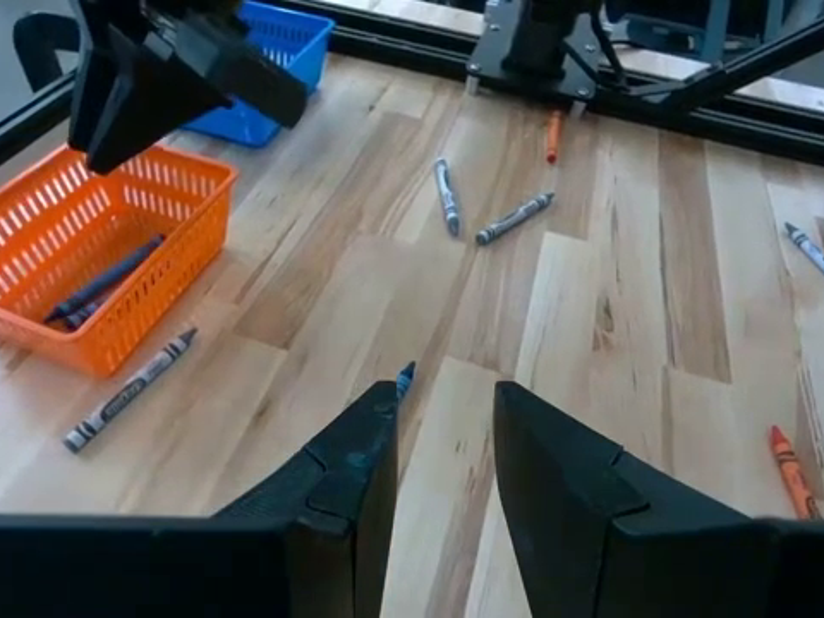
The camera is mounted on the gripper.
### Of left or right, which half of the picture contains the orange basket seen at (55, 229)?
Left.

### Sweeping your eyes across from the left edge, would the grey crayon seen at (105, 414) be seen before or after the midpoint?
Before.

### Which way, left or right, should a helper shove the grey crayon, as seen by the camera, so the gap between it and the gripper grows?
Left.

